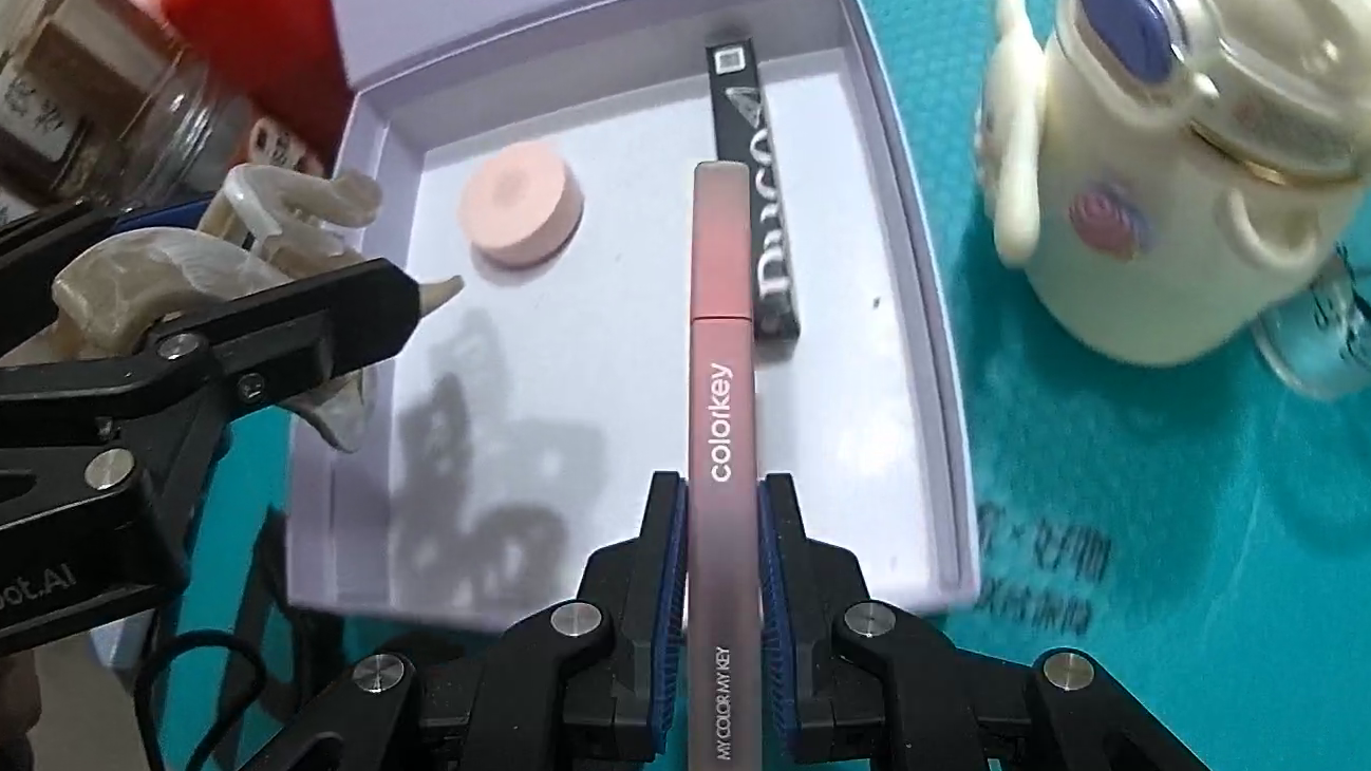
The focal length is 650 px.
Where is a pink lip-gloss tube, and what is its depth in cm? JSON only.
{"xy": [724, 338], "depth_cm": 12.8}
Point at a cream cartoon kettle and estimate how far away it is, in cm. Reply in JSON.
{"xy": [1253, 86], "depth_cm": 7.9}
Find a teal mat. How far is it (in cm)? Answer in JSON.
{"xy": [1209, 549], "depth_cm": 16.7}
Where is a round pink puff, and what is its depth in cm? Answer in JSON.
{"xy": [520, 209], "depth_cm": 24.5}
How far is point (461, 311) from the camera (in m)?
0.26
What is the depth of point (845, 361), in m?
0.22
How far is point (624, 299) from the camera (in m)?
0.24
